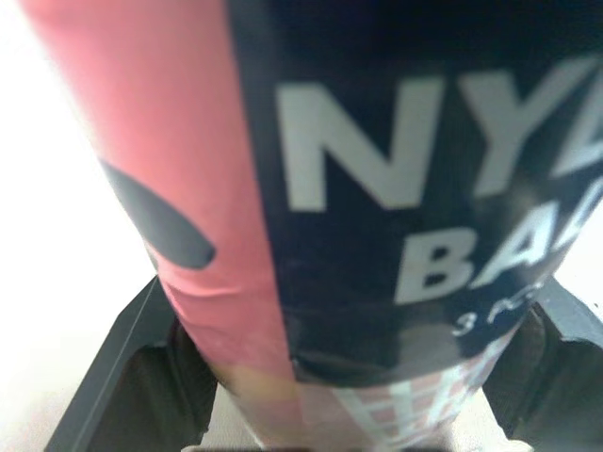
### Can you measure the surface at (327, 123) to the surface at (120, 320) (mm)?
49 millimetres

### How far is the surface at (86, 25) located from the surface at (526, 411) (mm)?
85 millimetres

### What's the distance from my viewpoint to the surface at (327, 123) (mm)?
40 millimetres

### Depth estimate for the surface at (120, 320), please. Measure in mm.
62 millimetres

